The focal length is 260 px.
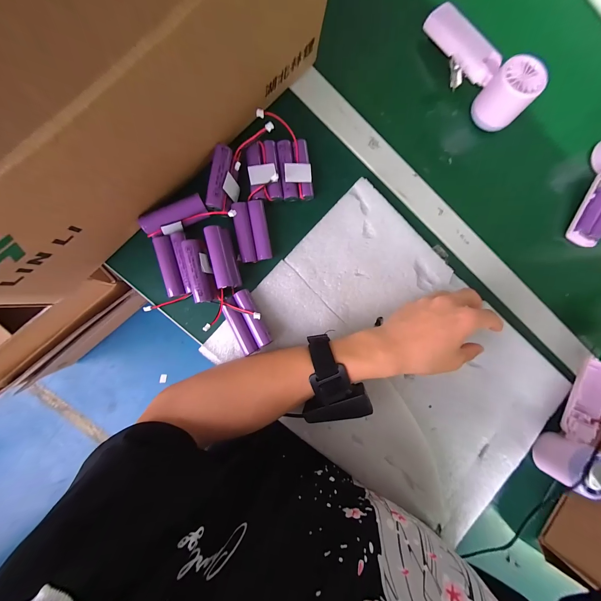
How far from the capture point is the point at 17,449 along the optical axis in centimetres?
97.7

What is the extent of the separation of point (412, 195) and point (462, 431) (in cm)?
31.3

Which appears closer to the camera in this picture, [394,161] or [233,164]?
[233,164]

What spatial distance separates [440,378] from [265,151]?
351 mm

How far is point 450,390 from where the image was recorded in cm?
33.1

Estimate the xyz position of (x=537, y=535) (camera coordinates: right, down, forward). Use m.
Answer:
(0.324, 0.322, 0.352)

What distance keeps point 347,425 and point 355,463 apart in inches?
1.71

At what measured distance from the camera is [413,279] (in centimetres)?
32.7

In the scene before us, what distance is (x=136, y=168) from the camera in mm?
223

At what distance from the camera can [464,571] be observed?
0.665 ft

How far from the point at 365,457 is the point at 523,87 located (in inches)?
18.55

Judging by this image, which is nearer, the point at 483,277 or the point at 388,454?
the point at 388,454

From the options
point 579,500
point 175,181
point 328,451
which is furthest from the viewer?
point 579,500

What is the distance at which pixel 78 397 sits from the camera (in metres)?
0.91

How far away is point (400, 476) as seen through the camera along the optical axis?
0.31 meters

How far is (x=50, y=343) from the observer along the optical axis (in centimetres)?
61.6

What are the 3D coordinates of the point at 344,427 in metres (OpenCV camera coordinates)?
(0.053, 0.152, 0.309)

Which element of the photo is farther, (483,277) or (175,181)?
(483,277)

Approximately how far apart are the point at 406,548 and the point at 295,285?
10.21 inches

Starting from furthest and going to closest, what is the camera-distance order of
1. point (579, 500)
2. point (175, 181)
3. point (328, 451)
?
point (579, 500) → point (328, 451) → point (175, 181)

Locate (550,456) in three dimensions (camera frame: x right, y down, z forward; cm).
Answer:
(32.0, 20.0, 32.9)

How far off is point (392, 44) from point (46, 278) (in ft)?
1.61

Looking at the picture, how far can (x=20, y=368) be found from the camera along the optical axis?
62.3 centimetres
